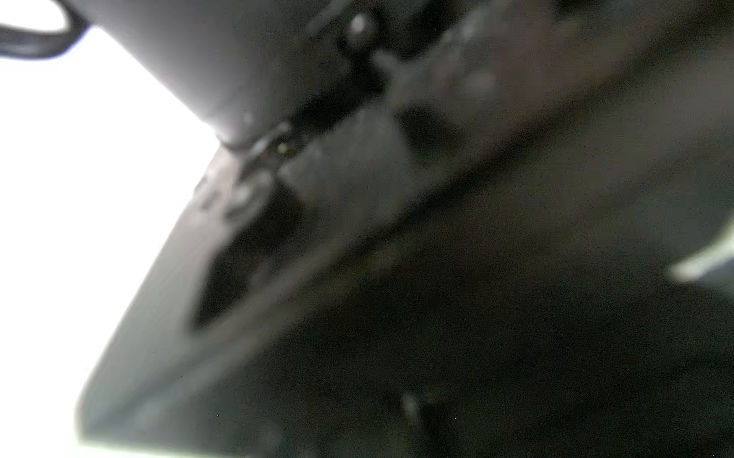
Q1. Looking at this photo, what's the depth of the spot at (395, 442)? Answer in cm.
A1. Maybe 3.9 cm.

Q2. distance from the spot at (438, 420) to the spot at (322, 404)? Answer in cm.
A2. They're about 1.7 cm apart.

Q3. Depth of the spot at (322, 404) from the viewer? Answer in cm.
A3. The depth is 3.6 cm.

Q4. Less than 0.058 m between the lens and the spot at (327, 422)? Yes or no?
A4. yes

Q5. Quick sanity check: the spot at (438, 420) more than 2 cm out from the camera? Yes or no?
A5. yes

